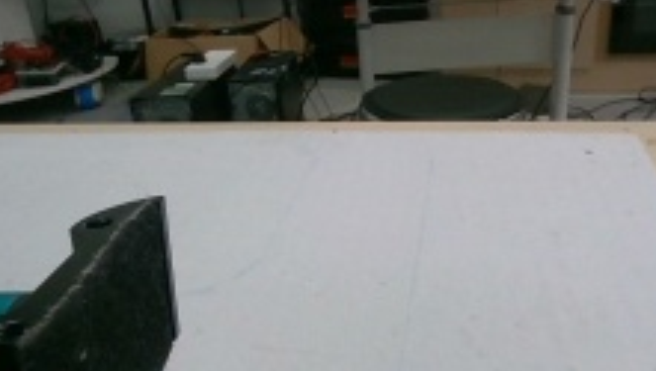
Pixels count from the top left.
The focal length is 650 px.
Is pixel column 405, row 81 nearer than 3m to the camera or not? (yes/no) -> yes
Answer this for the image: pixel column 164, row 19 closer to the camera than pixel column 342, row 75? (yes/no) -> no
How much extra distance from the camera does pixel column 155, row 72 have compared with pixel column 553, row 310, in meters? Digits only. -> 2.5
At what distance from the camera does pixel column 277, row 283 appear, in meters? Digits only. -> 0.3
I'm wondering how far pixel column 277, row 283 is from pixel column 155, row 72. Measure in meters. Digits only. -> 2.6
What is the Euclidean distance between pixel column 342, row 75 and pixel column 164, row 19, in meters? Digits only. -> 1.1
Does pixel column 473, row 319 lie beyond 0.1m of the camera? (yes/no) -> yes
